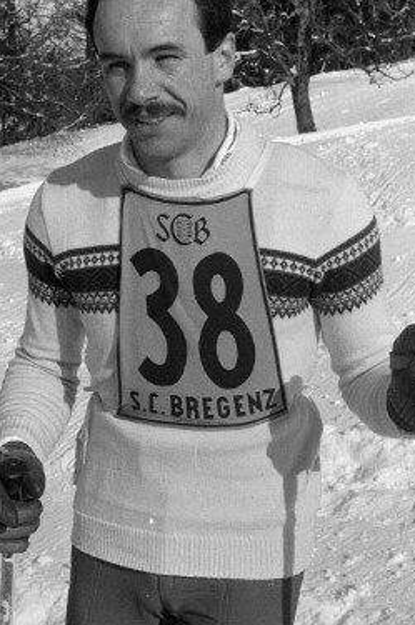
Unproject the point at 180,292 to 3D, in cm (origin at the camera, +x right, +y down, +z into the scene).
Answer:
(-5, -4, 196)

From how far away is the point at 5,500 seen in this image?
77.1 inches

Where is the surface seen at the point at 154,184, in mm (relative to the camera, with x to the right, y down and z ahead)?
(-98, -236, 1985)

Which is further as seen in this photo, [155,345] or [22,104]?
[22,104]

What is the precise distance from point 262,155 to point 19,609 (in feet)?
9.60

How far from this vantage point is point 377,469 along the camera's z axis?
5218 millimetres

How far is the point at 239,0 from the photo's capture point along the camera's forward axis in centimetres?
1512

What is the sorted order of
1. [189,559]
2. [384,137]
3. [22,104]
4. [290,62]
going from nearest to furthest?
1. [189,559]
2. [384,137]
3. [290,62]
4. [22,104]

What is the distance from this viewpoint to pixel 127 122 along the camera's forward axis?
190 centimetres

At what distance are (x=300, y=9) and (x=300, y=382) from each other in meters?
13.9

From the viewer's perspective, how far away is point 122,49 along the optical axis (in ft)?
6.13

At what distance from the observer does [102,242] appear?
79.6 inches

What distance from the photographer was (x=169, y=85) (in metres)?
1.86

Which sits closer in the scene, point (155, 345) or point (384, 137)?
point (155, 345)

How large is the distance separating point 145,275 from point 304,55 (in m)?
13.8

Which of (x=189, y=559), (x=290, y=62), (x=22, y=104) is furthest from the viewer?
(x=22, y=104)

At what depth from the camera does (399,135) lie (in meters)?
11.4

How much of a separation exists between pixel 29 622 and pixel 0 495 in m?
2.51

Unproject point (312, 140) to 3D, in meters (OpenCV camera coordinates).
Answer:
(1.21, -1.99, 12.63)

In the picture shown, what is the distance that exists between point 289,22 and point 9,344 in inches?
420

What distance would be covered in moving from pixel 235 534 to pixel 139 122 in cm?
74

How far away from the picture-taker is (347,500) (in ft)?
16.5
